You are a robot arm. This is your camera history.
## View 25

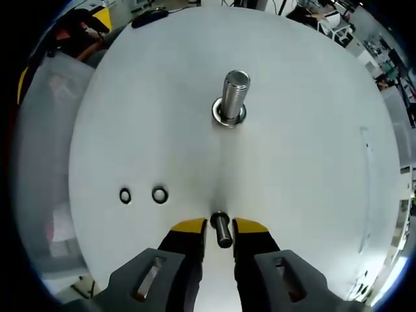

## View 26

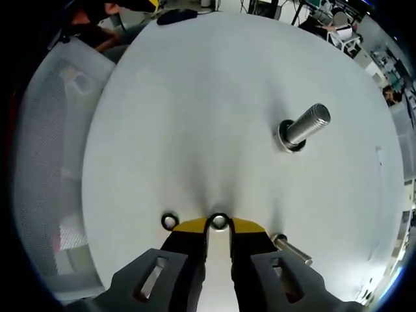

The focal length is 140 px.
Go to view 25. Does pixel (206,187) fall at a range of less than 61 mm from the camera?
no
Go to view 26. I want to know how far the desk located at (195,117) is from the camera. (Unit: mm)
around 143 mm
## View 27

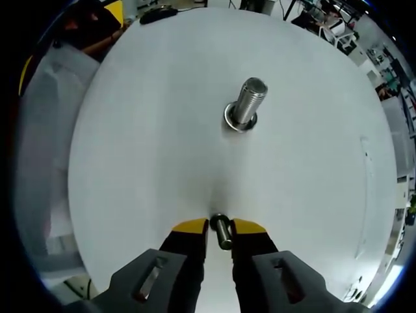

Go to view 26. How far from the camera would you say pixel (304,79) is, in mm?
around 163 mm
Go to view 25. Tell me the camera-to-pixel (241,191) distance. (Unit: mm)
around 135 mm
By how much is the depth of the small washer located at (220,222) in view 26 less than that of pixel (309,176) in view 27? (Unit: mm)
25 mm
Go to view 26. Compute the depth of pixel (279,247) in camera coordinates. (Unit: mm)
around 97 mm
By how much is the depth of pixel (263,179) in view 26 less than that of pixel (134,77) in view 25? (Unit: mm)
32 mm
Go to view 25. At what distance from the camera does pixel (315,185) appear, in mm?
around 137 mm
